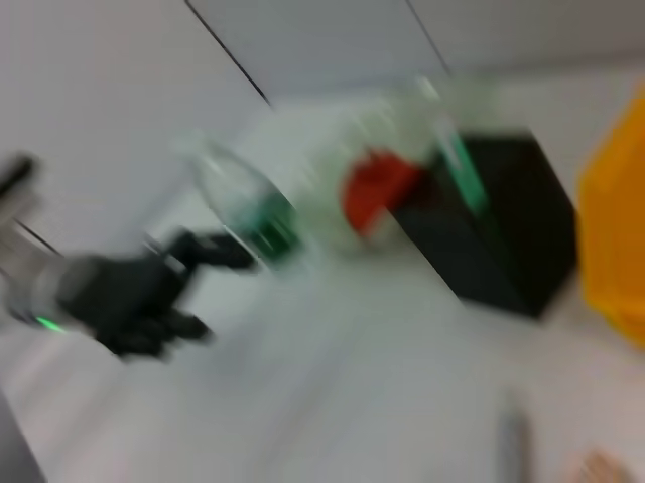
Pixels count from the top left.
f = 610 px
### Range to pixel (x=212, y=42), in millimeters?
It's 963 mm away.

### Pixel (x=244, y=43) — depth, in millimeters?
Roughly 929 mm.

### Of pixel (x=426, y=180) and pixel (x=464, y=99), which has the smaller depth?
Pretty sure it's pixel (x=426, y=180).

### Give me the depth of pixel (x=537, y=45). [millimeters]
599 mm.

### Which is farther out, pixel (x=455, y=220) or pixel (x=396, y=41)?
Pixel (x=396, y=41), it's more distant.

